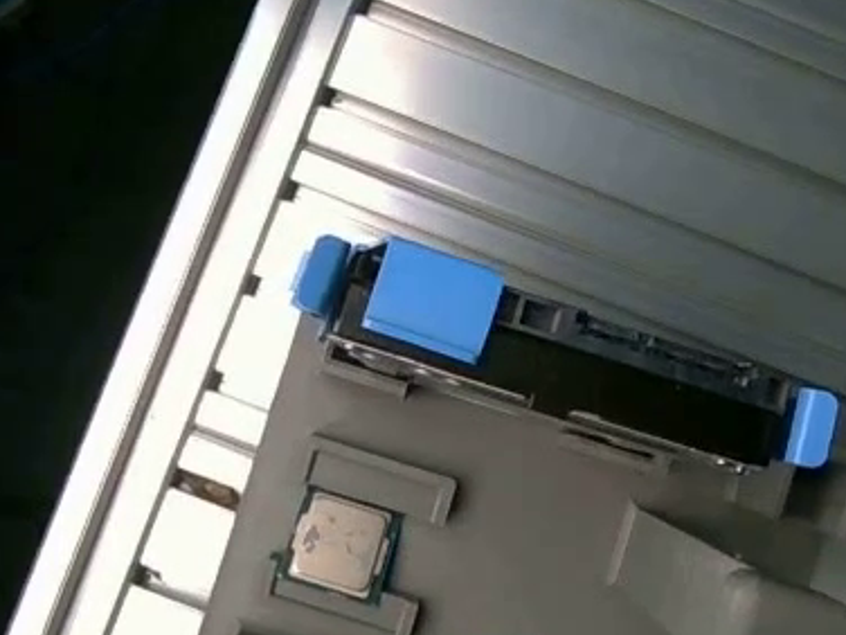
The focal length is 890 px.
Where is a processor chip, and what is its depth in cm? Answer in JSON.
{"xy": [343, 534], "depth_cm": 32.8}
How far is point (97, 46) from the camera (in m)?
1.162
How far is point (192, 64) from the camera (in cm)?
116.9
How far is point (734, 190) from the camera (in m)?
0.354
